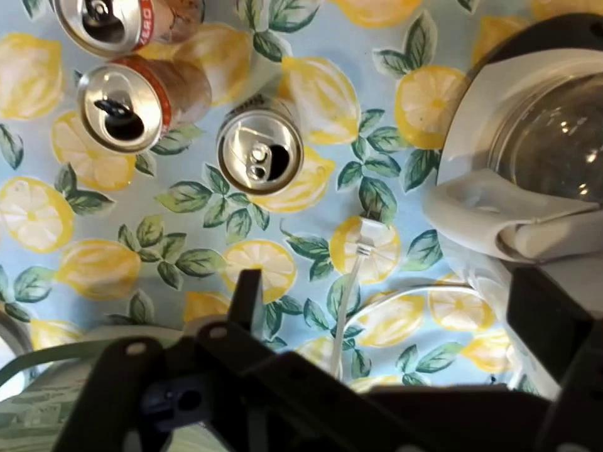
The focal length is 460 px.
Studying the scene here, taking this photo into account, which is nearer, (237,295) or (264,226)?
(237,295)

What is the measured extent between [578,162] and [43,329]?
21.22 inches

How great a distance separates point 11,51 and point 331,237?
0.34 m

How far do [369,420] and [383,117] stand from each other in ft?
1.27

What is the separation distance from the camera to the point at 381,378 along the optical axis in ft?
1.76

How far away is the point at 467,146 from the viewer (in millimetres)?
398

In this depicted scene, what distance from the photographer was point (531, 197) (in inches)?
11.94

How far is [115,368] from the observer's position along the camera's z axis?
0.10 m

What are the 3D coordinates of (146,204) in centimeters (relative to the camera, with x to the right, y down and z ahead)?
(-15.5, -2.1, 46.2)

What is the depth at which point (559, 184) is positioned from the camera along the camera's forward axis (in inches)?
12.62

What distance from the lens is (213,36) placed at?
1.336ft

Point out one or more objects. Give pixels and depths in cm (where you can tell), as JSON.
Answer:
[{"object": "silvery-grey can", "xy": [261, 154], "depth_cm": 29.0}, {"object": "lemon-patterned tabletop", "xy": [299, 270], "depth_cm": 48.8}, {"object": "white cord", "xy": [341, 321]}]

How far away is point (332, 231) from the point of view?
47.2 cm

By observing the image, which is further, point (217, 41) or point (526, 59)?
point (217, 41)

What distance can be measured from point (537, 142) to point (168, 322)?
0.40 meters

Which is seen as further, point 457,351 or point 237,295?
point 457,351

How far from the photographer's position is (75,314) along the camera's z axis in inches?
19.89

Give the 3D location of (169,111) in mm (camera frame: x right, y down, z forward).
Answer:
(-81, -71, 285)
